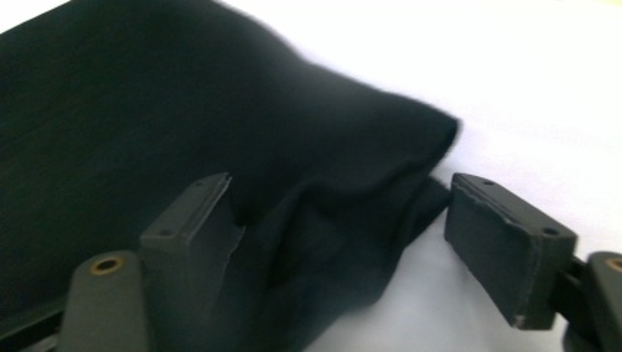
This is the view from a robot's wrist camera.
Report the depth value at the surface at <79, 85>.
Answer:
16.4 cm
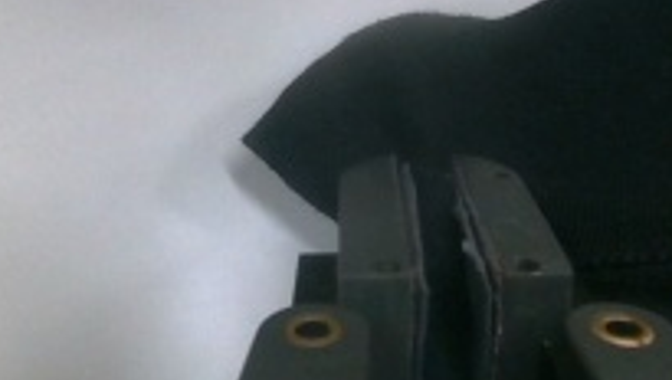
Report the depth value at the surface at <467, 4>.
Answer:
15.0 cm
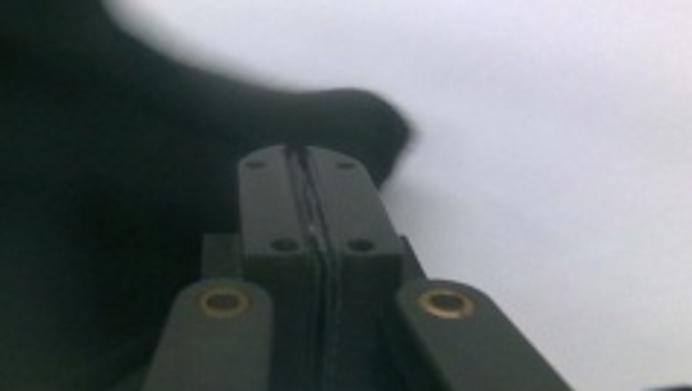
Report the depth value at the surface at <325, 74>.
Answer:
16.7 cm
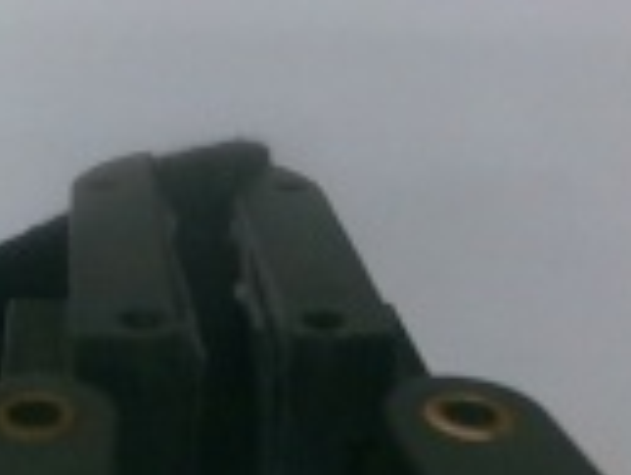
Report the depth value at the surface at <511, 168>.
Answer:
18.2 cm
